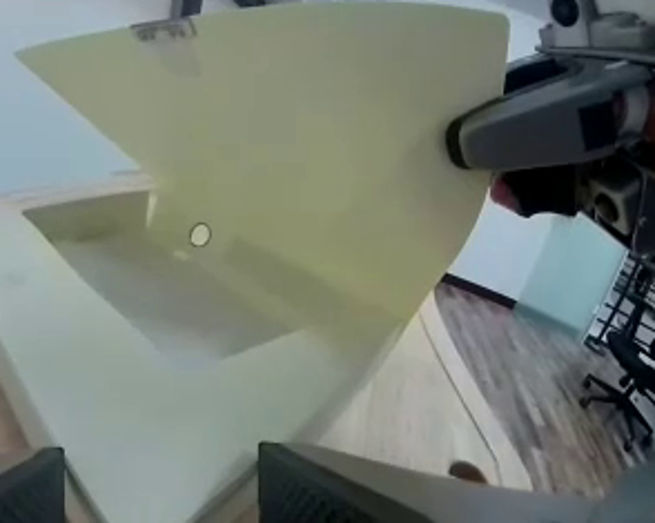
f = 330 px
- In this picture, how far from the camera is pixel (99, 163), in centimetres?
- 104.1 cm
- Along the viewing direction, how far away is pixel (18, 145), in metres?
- 0.659 m
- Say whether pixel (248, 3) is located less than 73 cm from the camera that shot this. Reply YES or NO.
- NO
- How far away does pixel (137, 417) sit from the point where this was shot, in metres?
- 0.084 m
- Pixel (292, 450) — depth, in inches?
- 3.4 in
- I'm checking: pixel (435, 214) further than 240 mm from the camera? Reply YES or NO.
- NO
